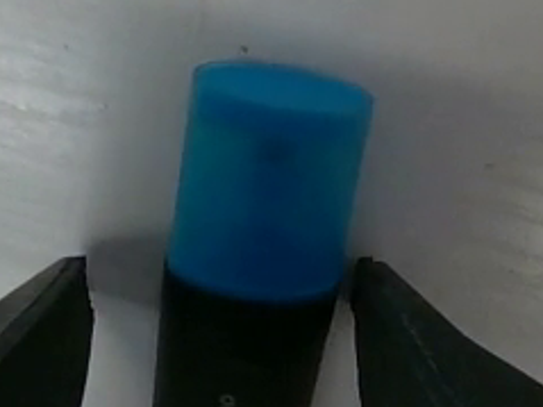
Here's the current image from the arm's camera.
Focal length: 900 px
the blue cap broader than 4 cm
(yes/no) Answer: no
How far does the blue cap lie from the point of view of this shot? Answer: 12.4 cm
